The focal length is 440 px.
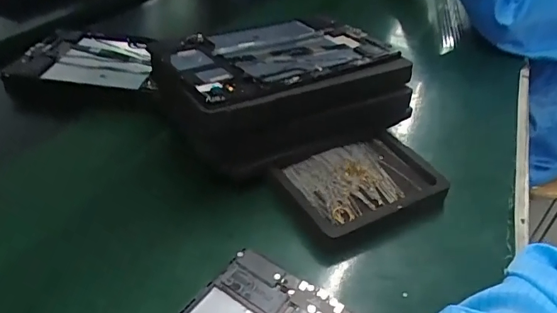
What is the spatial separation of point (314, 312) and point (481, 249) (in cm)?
18.1

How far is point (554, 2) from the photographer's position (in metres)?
0.699

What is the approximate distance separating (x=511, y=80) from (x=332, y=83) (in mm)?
426

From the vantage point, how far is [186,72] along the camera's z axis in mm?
421

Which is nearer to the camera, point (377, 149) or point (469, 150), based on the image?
point (377, 149)

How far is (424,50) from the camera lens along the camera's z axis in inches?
30.91

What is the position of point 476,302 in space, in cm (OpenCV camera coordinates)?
(12.6, 9.3, 27.8)

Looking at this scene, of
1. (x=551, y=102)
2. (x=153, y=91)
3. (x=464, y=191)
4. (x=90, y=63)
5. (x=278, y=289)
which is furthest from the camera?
(x=551, y=102)

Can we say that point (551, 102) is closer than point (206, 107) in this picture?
No

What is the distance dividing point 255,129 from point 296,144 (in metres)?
0.055

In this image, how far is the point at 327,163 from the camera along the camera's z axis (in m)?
0.449

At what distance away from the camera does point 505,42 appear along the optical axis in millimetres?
744

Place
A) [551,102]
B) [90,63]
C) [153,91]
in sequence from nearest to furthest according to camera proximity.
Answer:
[153,91] < [90,63] < [551,102]

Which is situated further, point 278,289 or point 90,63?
point 90,63

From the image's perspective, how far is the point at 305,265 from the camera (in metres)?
0.391

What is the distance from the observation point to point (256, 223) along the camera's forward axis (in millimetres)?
397

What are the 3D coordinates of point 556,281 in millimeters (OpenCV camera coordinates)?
(166, 74, 261)

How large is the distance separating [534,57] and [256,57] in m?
0.561

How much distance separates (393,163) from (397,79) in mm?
91

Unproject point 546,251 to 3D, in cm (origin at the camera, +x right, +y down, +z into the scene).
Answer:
(17.4, 6.2, 28.4)

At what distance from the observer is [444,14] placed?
0.797m

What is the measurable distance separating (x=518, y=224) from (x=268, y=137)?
0.259m

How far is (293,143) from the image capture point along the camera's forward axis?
44.1 centimetres
